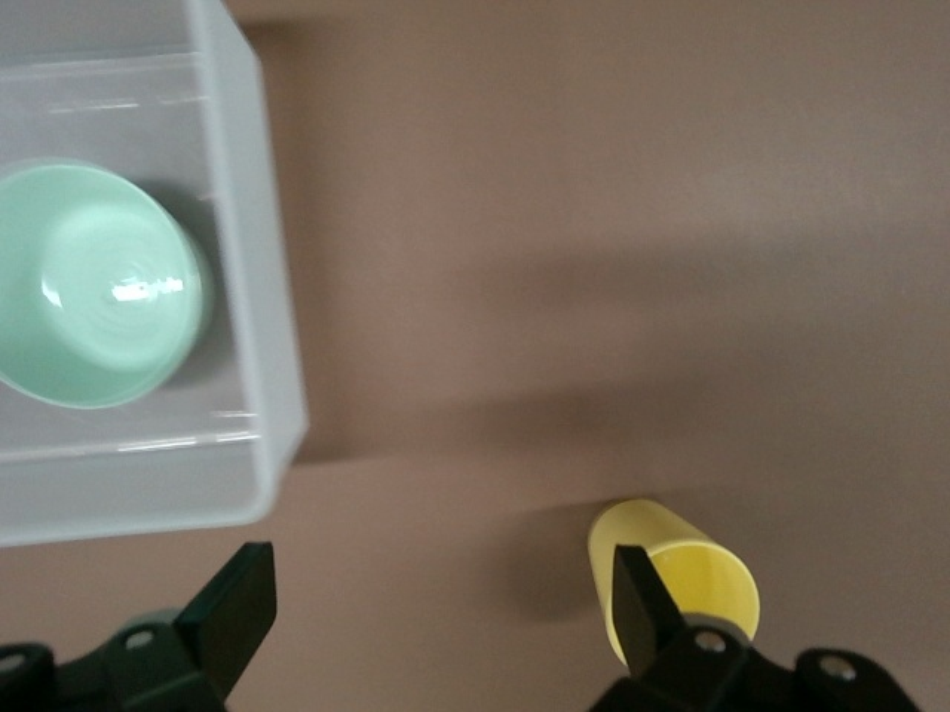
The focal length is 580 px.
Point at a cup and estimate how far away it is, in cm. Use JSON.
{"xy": [710, 585], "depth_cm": 31.8}
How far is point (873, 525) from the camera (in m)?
0.37
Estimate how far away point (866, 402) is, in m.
0.35
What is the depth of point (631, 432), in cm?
35.2
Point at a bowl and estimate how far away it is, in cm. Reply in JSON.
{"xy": [104, 278], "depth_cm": 32.5}
